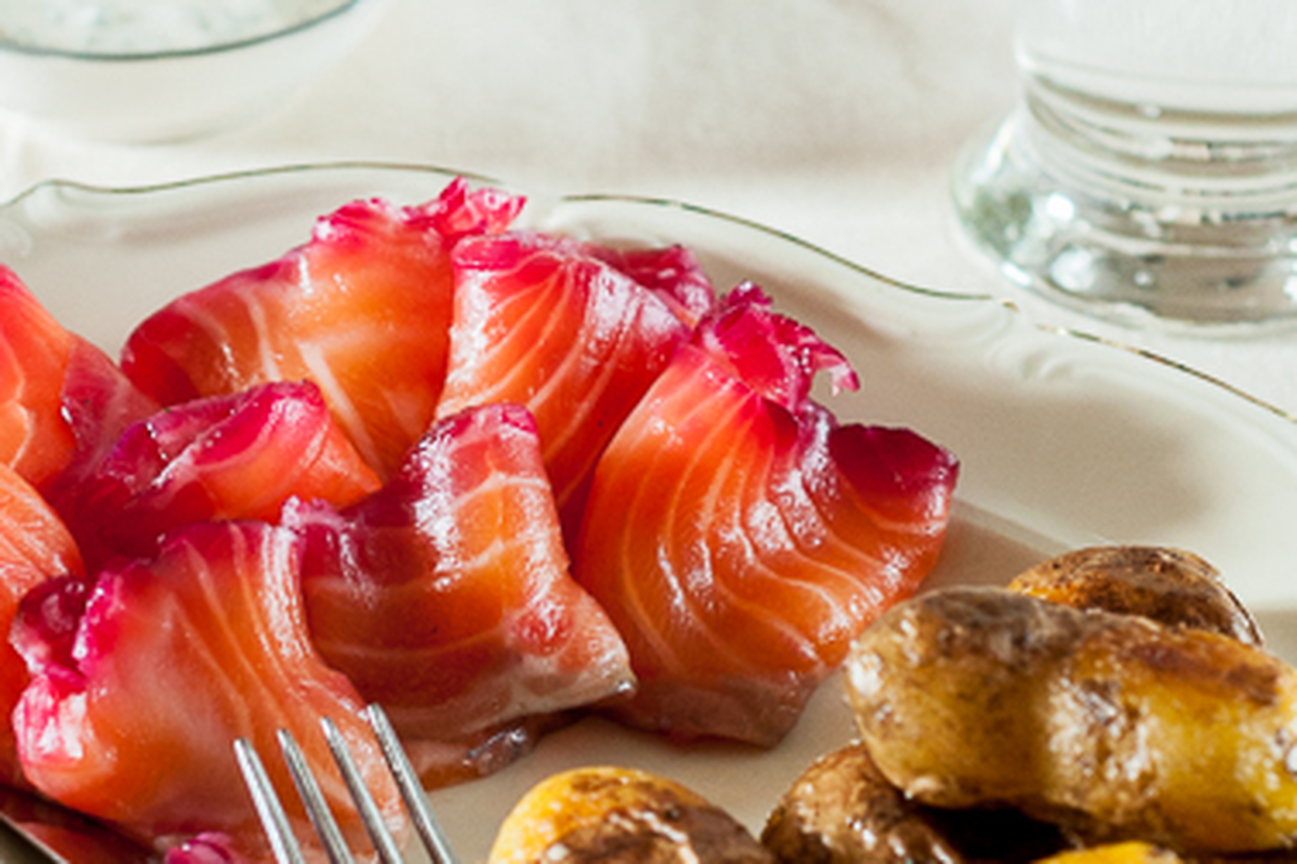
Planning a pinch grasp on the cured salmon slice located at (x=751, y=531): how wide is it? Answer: 5.5 centimeters.
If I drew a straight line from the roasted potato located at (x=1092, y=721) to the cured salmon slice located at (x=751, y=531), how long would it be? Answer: 10.4 centimeters.
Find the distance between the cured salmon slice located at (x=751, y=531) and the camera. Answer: 61.6 centimeters.
